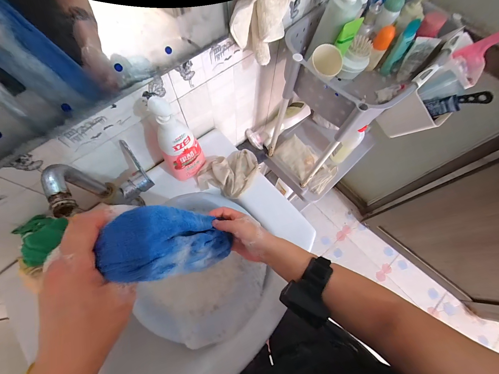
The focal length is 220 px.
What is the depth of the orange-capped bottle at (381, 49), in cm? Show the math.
Edge pixels: (392, 24), (365, 70)
True size ~ 14.0 cm
Apparent size = sqrt((392 - 365)**2 + (70 - 24)**2) = 53 px
Distance from the camera = focal length * true size / apparent size = 220 * 14.0 / 53 = 58.1 cm
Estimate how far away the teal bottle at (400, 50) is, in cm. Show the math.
Edge pixels: (418, 18), (383, 75)
True size ~ 16.9 cm
Apparent size = sqrt((418 - 383)**2 + (75 - 18)**2) = 67 px
Distance from the camera = focal length * true size / apparent size = 220 * 16.9 / 67 = 55.5 cm
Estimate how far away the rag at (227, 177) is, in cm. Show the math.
Edge pixels: (197, 172), (258, 172)
True size ~ 14.9 cm
Apparent size = 258 - 197 = 61 px
Distance from the camera = focal length * true size / apparent size = 220 * 14.9 / 61 = 53.7 cm
